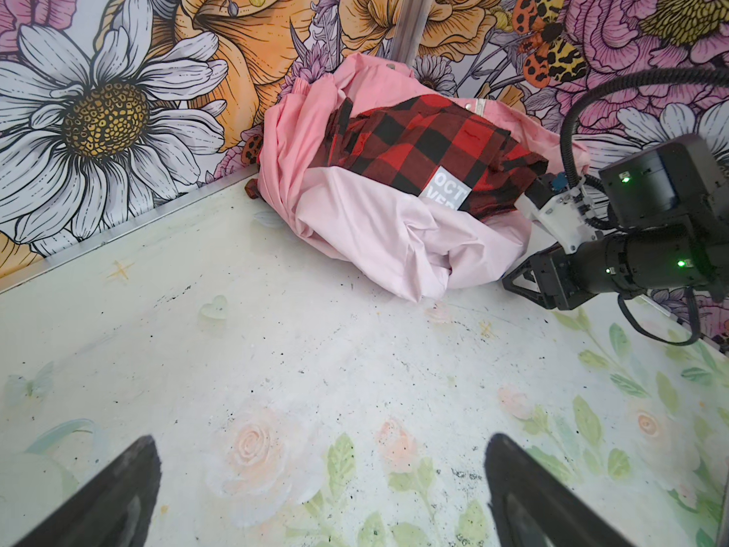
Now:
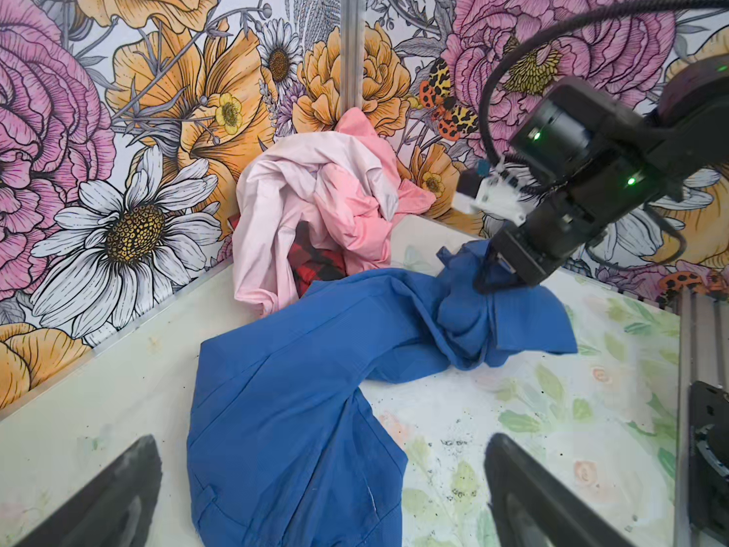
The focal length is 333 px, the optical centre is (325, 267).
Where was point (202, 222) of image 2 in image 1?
[200, 124]
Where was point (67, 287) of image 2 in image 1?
[5, 177]
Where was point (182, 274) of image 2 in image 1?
[168, 186]
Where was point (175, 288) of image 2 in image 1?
[157, 202]
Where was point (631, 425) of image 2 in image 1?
[672, 494]
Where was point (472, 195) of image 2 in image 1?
moved
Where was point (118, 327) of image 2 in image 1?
[79, 237]
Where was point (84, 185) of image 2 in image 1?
[26, 30]
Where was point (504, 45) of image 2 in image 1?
out of view
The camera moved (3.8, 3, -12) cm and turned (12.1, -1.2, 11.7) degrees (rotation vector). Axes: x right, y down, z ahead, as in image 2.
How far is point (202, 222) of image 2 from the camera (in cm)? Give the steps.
Same point in image 1: (200, 124)
Lens distortion: small, but non-square pixels can throw off triangulation
Estimated depth ≈ 63.9 cm
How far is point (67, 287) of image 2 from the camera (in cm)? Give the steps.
Same point in image 1: (5, 177)
Lens distortion: small
With the camera's turn undone = (5, 177) rotated by (-12.1, 1.2, -11.7) degrees = (18, 313)
Disparity in x = 18 - 67 = -49 px
Pixels from centre = 18 - 325 = -307 px
Depth = (focal length · move right - pixels from centre · move ahead) / disparity = (333 · 3.8 - (-307) · (-12)) / (-49) = (1265.4 - 3684) / (-49) = -2418.6 / (-49) = 49.4 cm
